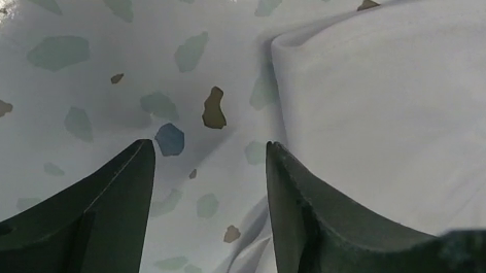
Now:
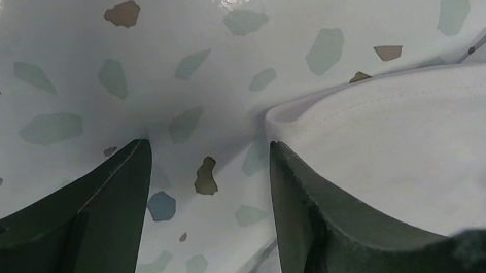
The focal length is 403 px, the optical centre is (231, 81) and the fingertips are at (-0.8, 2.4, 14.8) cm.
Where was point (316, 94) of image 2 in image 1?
[324, 21]
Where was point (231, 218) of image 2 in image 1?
[240, 155]
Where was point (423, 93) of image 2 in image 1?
[434, 20]
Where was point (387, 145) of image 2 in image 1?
[398, 78]
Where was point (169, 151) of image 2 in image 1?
[175, 81]
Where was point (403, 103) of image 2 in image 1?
[413, 31]
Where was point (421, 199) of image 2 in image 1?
[435, 138]
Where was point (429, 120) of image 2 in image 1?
[441, 50]
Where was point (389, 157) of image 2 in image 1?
[401, 90]
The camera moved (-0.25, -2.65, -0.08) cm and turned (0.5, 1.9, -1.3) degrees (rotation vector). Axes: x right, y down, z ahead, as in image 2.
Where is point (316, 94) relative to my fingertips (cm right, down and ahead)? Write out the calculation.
Match in image 1: (324, 21)
Lens distortion: small
Without the rotation = (324, 21) rotated by (-0.5, -1.9, 1.3) degrees = (311, 27)
Disparity in y = 27 - 94 = -67 px
Pixels from centre = 27 - 81 = -54 px
Depth = (focal length * move down - pixels from centre * move ahead) / disparity = (403 * (-2.65) - (-54) * (-0.08)) / (-67) = (-1067.95 - 4.32) / (-67) = -1072.27 / (-67) = 16.0 cm
Right of the camera = (x - centre x) * depth / focal length = (316 - 231) * 16.0 / 403 = 3.4 cm
Down from the camera = (y - centre y) * depth / focal length = (94 - 81) * 16.0 / 403 = 0.5 cm
From the fingertips = (right, down, depth) - fingertips = (3.4, 0.5, 16.0) - (-0.8, 2.4, 14.8) = (4.2, -1.9, 1.2) cm
Between the fingers? no
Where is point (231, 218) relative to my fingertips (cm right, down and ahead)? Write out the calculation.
Match in image 1: (240, 155)
Lens distortion: small
Without the rotation = (240, 155) rotated by (-0.5, -1.9, 1.3) degrees = (225, 159)
Disparity in y = 159 - 218 = -59 px
Pixels from centre = 159 - 81 = 78 px
Depth = (focal length * move down - pixels from centre * move ahead) / disparity = (403 * (-2.65) - 78 * (-0.08)) / (-59) = (-1067.95 - (-6.24)) / (-59) = -1061.71 / (-59) = 18.0 cm
Right of the camera = (x - centre x) * depth / focal length = (231 - 231) * 18.0 / 403 = 0.0 cm
Down from the camera = (y - centre y) * depth / focal length = (218 - 81) * 18.0 / 403 = 6.1 cm
From the fingertips = (right, down, depth) - fingertips = (0.0, 6.1, 18.0) - (-0.8, 2.4, 14.8) = (0.8, 3.7, 3.2) cm
Between the fingers? no
